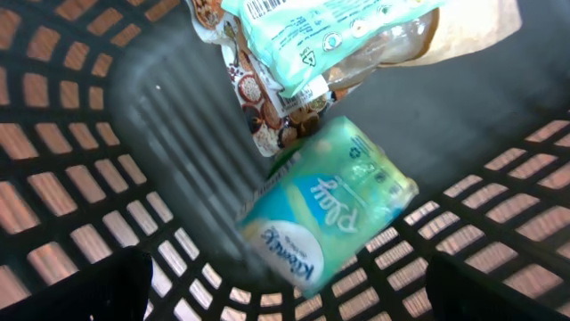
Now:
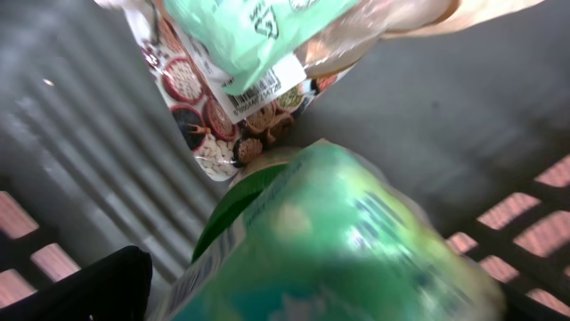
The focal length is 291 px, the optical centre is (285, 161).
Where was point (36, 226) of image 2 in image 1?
[146, 179]
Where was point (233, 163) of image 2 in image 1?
[277, 144]
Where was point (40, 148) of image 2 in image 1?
[147, 130]
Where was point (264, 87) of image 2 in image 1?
[302, 95]
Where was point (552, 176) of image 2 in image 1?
[495, 164]
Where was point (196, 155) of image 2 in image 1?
[254, 137]
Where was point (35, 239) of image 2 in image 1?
[146, 186]
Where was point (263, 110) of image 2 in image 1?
[300, 109]
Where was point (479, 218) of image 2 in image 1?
[444, 192]
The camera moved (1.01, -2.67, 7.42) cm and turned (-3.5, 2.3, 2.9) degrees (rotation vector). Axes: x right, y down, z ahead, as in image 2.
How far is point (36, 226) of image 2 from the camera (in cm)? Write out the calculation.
In image 1: (146, 179)
Lens distortion: small
Corrected for the turn = (146, 179) rotated by (3.5, -2.3, -2.9) degrees = (132, 169)
Shift in x = 132 - 36 = 96 px
Pixels from centre = 132 - 285 = -153 px
Depth = (focal length × move right - pixels from centre × move ahead) / shift = (291 × 1.01 - (-153) × 7.42) / 96 = (293.91 - (-1135.26)) / 96 = 1429.17 / 96 = 14.9 cm
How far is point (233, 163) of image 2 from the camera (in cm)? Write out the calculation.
In image 1: (277, 144)
Lens distortion: small
Corrected for the turn = (277, 144) rotated by (3.5, -2.3, -2.9) degrees = (264, 127)
Shift in y = 127 - 163 = -36 px
Pixels from centre = 127 - 161 = -34 px
Depth = (focal length × move down - pixels from centre × move ahead) / shift = (291 × (-2.67) - (-34) × 7.42) / (-36) = (-776.97 - (-252.28)) / (-36) = -524.69 / (-36) = 14.6 cm
